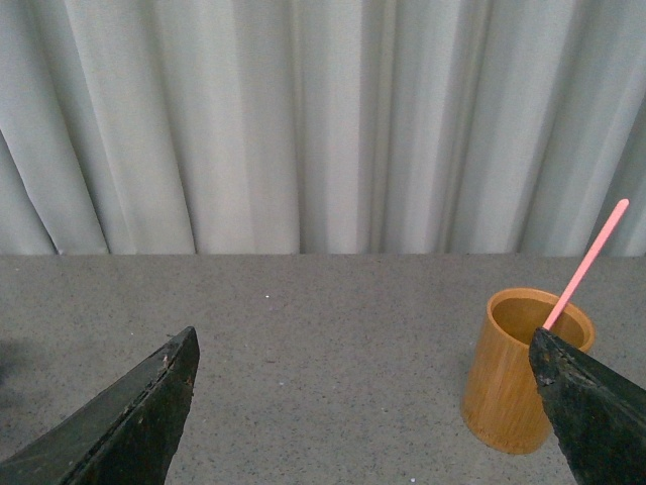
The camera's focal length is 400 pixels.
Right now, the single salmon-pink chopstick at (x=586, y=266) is 31 cm from the gripper tips.
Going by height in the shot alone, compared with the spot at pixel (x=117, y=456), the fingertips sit higher.
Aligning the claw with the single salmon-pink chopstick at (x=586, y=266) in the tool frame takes 21 cm right and 11 cm down.
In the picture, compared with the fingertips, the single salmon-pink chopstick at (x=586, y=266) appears higher.
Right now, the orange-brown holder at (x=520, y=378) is 27 cm from the gripper tips.
